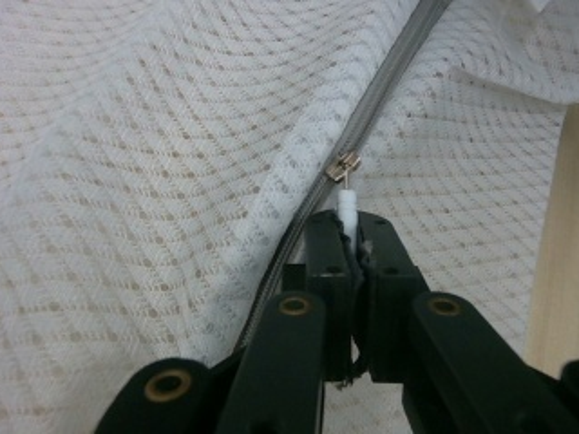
**Question:** How much more distant from the viewpoint is pixel (x=73, y=149) than pixel (x=373, y=275)?
**Answer:** Pixel (x=73, y=149) is farther by 57 millimeters.

**Question:** Kindly provide the distance between pixel (x=525, y=237) and pixel (x=427, y=389).
**Answer:** 127 millimeters

**Question:** What's the range from the camera to pixel (x=436, y=384)?
**Answer:** That's 57 millimeters.

**Question:** Compared with pixel (x=427, y=389), is pixel (x=532, y=138) farther from the camera?
**Answer:** yes

**Question:** Compute the depth of pixel (x=525, y=237) in camera coordinates.
**Answer:** Maybe 162 millimeters.

